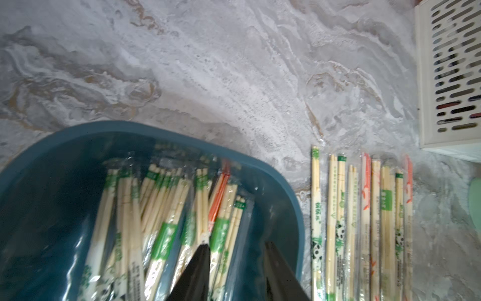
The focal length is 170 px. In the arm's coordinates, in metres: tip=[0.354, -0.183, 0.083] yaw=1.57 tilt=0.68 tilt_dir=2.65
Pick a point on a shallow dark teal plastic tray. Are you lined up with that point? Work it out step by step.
Shallow dark teal plastic tray: pixel (52, 180)
Going straight down, the gripper lands at: (213, 222)
Gap right in the picture ≈ -0.098 m
Gap up in the picture ≈ 0.037 m
Picture right, in the arm's axes = (cos(yaw), sin(yaw)) = (cos(1.57), sin(1.57)) = (0.001, 1.000)
Picture up, in the arm's axes = (-sin(yaw), cos(yaw)) = (-1.000, 0.001)
Move = gap right × picture right + gap up × picture up = -0.098 × (0.001, 1.000) + 0.037 × (-1.000, 0.001) = (-0.037, -0.098) m
Target = tip + move = (0.354, -0.183) + (-0.037, -0.098) = (0.317, -0.281) m
Distance to move = √((-0.037)² + (-0.098)²) = 0.105 m
Lined up (within 0.02 m)? 0.105 ≥ 0.02, so no
